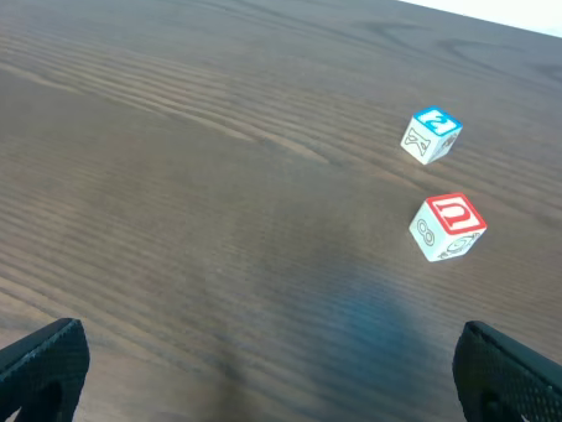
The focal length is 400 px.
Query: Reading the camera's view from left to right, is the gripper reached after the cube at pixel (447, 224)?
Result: No
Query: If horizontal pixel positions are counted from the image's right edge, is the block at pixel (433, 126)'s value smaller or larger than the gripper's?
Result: Smaller
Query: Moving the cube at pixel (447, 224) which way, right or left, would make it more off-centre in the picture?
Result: Right
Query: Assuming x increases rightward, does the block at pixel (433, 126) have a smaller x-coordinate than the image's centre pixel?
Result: No
